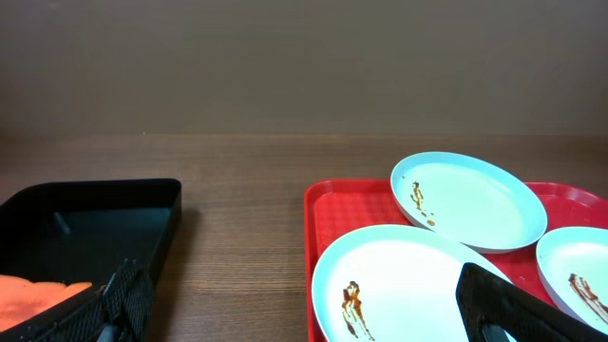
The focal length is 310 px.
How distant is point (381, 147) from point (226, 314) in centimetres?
40.7

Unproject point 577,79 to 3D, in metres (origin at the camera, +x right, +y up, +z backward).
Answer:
(0.525, 0.179, -0.587)

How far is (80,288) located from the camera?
0.829ft

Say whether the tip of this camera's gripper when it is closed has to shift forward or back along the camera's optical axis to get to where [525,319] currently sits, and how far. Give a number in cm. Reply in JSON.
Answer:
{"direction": "back", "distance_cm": 2.9}

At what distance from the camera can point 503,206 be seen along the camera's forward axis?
402 millimetres

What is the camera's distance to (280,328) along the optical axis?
10.33 inches

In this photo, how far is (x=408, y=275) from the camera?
12.22 inches

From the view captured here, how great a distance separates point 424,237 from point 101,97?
1.949ft

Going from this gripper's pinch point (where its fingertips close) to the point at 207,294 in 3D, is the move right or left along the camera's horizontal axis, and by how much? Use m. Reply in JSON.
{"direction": "left", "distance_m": 0.090}

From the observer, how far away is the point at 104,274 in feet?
0.999

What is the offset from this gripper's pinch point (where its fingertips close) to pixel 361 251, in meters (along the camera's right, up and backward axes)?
(0.061, -0.050, -0.231)

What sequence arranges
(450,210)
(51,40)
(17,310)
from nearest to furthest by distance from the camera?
(17,310), (450,210), (51,40)

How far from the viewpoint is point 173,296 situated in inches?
11.22

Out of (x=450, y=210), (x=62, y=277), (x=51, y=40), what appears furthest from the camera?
(x=51, y=40)

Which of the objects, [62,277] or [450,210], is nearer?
[62,277]

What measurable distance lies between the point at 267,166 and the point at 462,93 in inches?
15.86

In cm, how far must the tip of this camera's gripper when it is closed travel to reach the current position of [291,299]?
21.0

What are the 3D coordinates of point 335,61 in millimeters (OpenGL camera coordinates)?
(56, 198, -551)

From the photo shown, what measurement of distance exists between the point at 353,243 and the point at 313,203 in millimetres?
99

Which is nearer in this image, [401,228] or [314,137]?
[401,228]

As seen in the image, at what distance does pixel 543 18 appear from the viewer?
1.730 feet

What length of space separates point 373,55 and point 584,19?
369mm

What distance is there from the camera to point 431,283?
0.302m

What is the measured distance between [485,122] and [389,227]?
1.411 ft

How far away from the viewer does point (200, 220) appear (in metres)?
0.380

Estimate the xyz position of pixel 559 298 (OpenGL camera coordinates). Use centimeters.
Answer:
(23.6, -11.7, -28.3)

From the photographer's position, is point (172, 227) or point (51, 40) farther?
point (51, 40)
